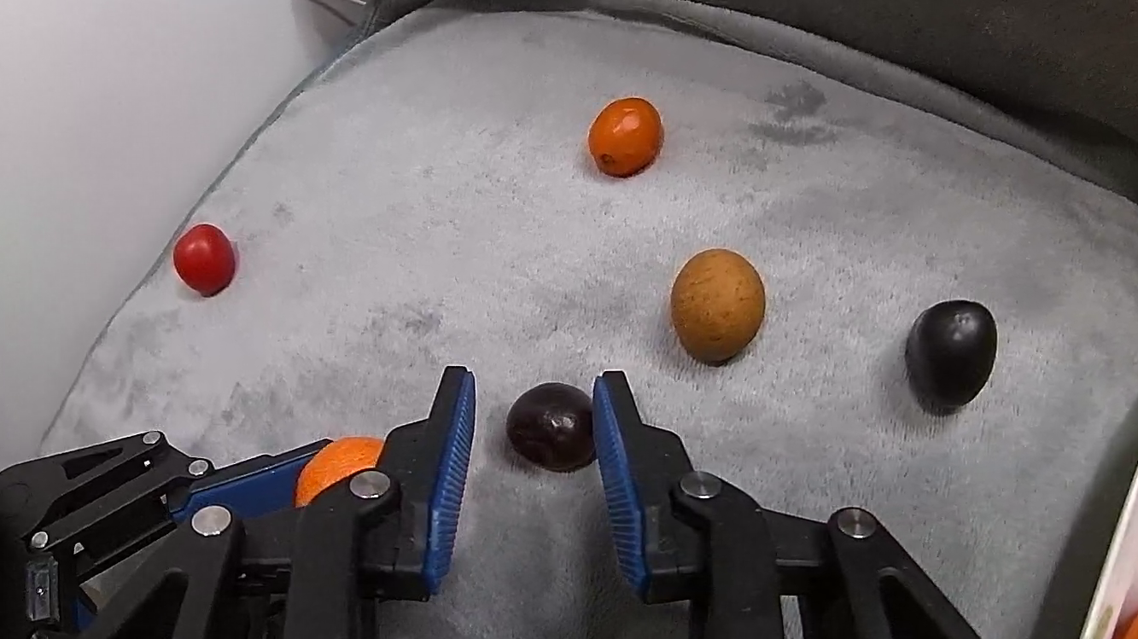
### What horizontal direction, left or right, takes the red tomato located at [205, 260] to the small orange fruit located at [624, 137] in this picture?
right

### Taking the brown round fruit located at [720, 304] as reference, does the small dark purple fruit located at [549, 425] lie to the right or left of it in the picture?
left

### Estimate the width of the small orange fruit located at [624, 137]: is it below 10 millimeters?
No

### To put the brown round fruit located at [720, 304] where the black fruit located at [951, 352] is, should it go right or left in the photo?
right

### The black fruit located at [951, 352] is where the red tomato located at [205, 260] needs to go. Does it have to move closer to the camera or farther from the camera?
closer

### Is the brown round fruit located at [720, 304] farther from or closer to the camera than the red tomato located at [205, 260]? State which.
closer

